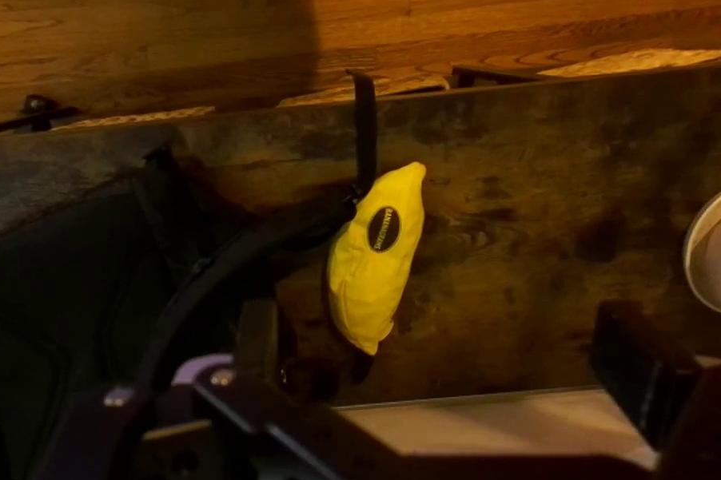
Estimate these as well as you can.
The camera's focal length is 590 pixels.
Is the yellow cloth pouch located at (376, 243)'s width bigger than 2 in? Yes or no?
Yes
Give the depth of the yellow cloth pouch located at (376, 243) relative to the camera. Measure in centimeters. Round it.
59 cm
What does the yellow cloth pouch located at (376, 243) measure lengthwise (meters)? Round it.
0.18 m
